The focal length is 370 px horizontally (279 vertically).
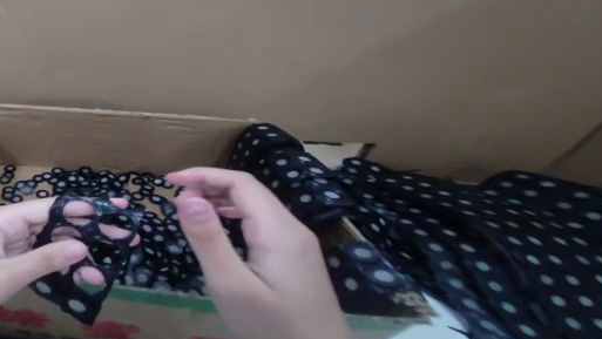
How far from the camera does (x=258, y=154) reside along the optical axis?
514 mm

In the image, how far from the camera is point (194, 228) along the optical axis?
0.688ft

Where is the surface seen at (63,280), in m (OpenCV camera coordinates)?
(-0.117, 0.097, 0.220)

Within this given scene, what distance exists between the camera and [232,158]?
1.857 ft

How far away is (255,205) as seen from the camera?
231mm

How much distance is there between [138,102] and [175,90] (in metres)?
0.059

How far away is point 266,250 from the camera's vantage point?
0.725ft

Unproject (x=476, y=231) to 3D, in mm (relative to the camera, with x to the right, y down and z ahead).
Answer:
(159, 78, 646)

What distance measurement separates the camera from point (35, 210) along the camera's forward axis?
196 millimetres

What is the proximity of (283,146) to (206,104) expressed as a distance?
0.176 meters

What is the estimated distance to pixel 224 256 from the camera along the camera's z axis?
21.5cm

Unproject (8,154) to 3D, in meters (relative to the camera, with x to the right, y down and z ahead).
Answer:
(-0.365, 0.005, 0.480)

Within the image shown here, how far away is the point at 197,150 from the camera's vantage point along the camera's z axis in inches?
23.07

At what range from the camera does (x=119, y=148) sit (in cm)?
54.0
